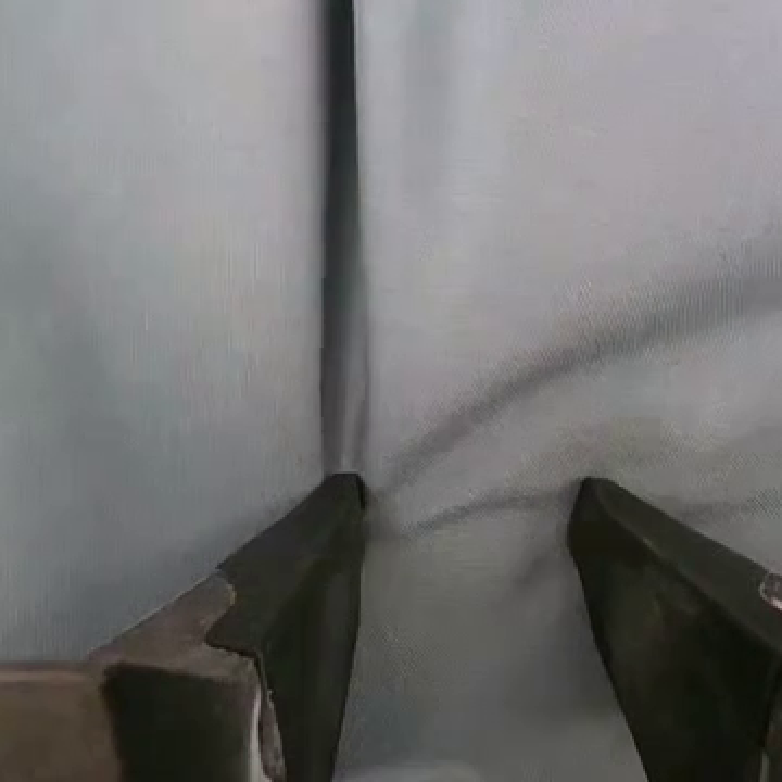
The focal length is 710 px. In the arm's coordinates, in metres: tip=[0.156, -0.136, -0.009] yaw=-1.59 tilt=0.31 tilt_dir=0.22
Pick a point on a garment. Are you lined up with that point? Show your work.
Garment: at (700, 274)
Spot straight below the gripper: (470, 520)
Offset right in the image ≈ 0.033 m
Offset up in the image ≈ 0.037 m
Image right, in the arm's axes = (cos(yaw), sin(yaw)) = (cos(-1.59), sin(-1.59)) = (-0.019, -1.000)
Image up, in the arm's axes = (-sin(yaw), cos(yaw)) = (1.000, -0.019)
Move = offset right × image right + offset up × image up = 0.033 × (-0.019, -1.000) + 0.037 × (1.000, -0.019) = (0.036, -0.034) m
Target = tip + move = (0.156, -0.136) + (0.036, -0.034) = (0.192, -0.170) m
Length of the move = √(0.036² + (-0.034)²) = 0.050 m
Lined up (within 0.02 m)? 0.050 ≥ 0.02, so no
